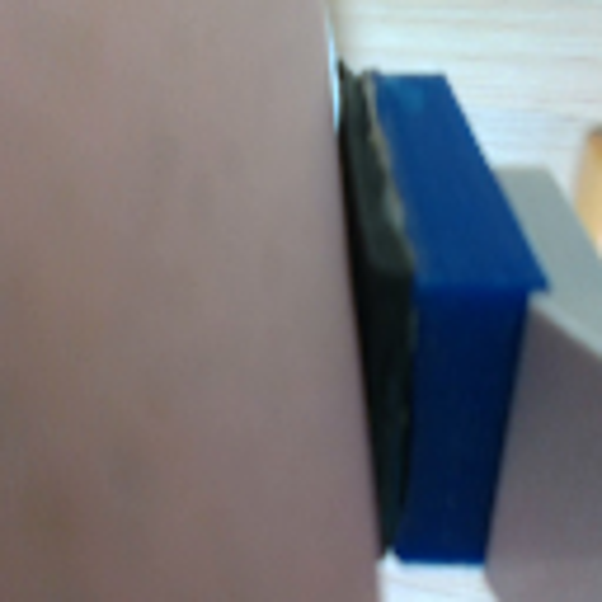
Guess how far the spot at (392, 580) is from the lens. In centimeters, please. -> Approx. 38.3 centimeters.
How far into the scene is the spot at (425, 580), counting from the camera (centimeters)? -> Approx. 37.9 centimeters.
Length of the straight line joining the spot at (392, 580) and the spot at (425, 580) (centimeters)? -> Approx. 2.1 centimeters.
